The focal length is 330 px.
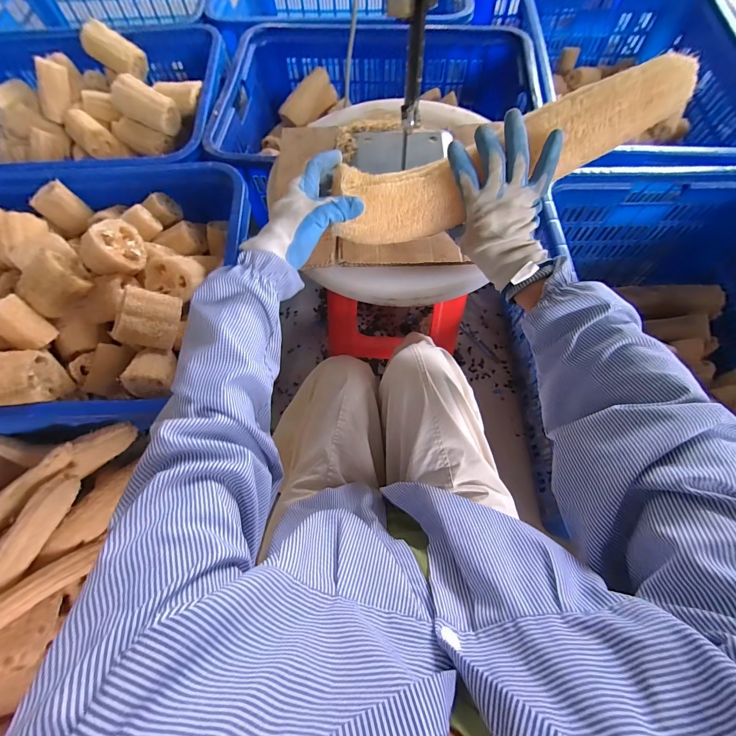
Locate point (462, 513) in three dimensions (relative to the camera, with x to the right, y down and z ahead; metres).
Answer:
(0.086, 0.133, 0.303)

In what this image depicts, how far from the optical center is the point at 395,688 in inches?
6.69

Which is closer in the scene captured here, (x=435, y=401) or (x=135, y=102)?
(x=435, y=401)

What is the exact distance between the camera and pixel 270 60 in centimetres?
103.6

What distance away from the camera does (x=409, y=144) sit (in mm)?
587

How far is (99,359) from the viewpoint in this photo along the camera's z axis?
651 millimetres

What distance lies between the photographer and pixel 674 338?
821 mm

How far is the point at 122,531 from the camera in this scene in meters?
0.20

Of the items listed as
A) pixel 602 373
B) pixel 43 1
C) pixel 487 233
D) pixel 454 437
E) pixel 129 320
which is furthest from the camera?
pixel 43 1

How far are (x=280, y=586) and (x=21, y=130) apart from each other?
4.805ft

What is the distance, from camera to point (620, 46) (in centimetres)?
123.1

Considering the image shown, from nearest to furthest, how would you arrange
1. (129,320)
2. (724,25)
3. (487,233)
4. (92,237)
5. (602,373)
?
(602,373) < (487,233) < (129,320) < (92,237) < (724,25)

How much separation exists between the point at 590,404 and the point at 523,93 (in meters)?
1.02

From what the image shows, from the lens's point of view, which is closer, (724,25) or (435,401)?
(435,401)

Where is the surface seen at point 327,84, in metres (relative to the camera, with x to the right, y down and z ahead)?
(-0.126, -0.874, 1.029)

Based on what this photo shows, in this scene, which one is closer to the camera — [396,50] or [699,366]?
[699,366]

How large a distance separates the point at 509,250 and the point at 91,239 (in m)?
0.74

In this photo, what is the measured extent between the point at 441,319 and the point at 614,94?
437 millimetres

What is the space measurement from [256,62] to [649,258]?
1302mm

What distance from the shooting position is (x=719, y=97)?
985mm

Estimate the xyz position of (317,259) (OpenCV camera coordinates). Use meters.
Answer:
(-0.078, -0.167, 0.514)

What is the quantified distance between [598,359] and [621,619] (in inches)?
8.80

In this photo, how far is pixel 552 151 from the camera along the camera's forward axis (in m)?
0.35
